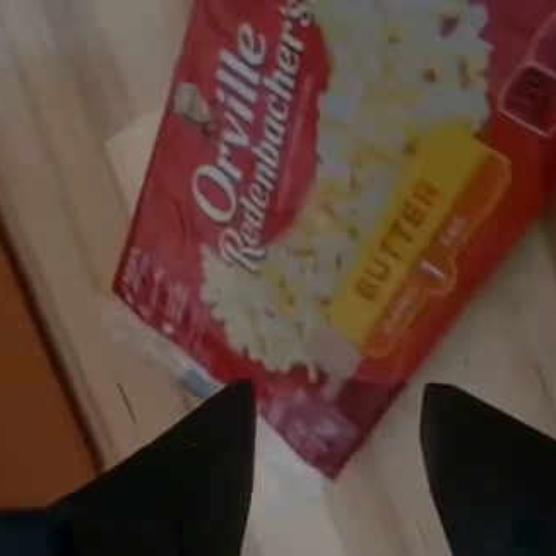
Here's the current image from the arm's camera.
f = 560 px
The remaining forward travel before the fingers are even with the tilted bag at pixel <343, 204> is 0.046 m.
